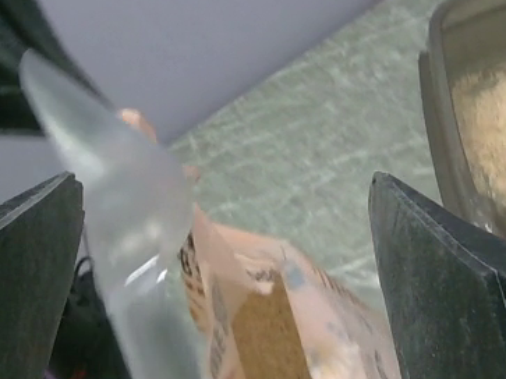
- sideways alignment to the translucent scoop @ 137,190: 3.4 centimeters left
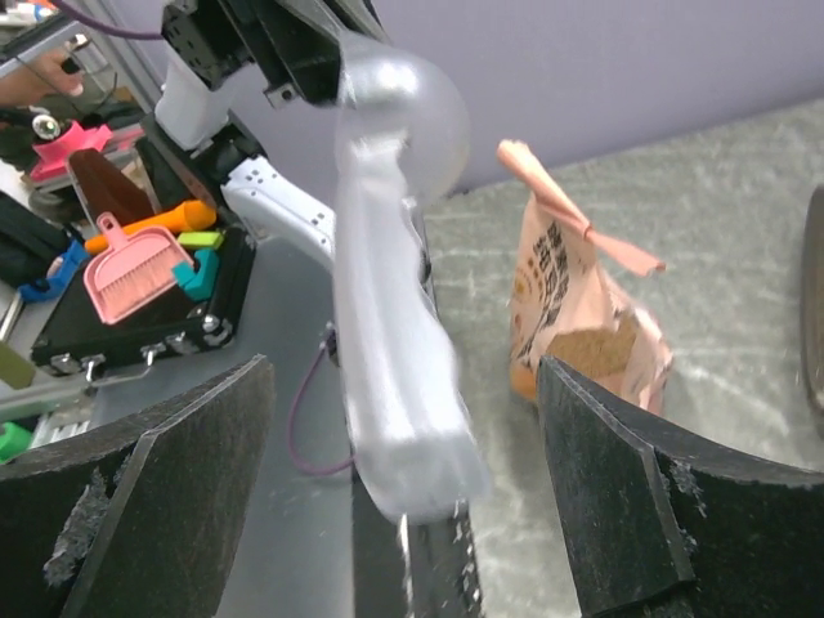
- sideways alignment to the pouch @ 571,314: 11.2 centimeters right
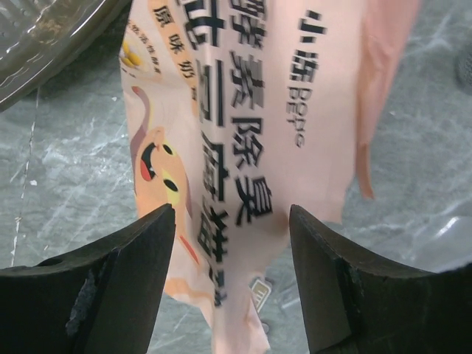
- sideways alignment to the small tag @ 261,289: 2.8 centimeters right
